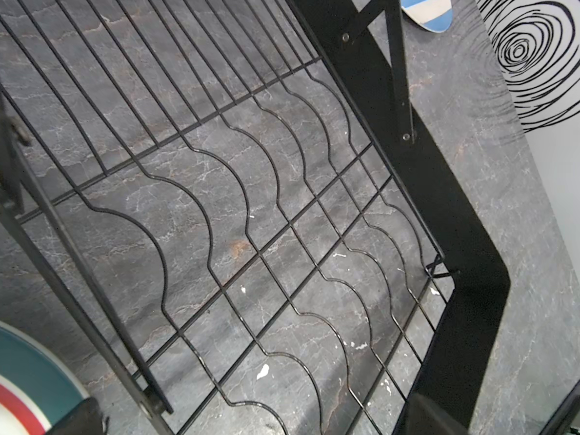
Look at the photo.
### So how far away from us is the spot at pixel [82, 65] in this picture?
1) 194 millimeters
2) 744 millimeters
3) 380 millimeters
1)

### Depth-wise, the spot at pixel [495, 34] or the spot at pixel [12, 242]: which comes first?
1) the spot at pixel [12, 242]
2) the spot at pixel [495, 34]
1)

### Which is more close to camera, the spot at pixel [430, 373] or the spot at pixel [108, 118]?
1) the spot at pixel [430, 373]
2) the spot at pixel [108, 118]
2)

